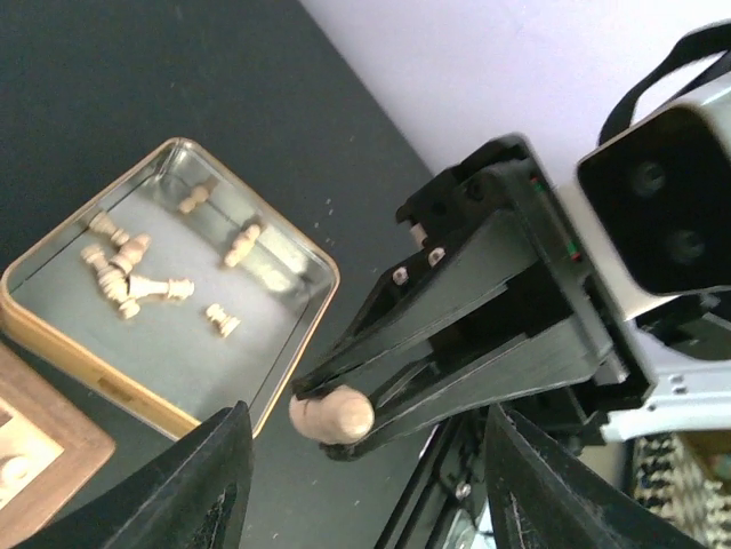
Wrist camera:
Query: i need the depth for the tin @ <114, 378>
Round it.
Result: roughly 27 cm
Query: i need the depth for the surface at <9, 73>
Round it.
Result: roughly 35 cm
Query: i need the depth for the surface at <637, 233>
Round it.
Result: roughly 12 cm
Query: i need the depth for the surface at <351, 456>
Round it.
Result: roughly 11 cm
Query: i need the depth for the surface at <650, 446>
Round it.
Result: roughly 73 cm
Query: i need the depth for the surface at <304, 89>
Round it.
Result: roughly 56 cm
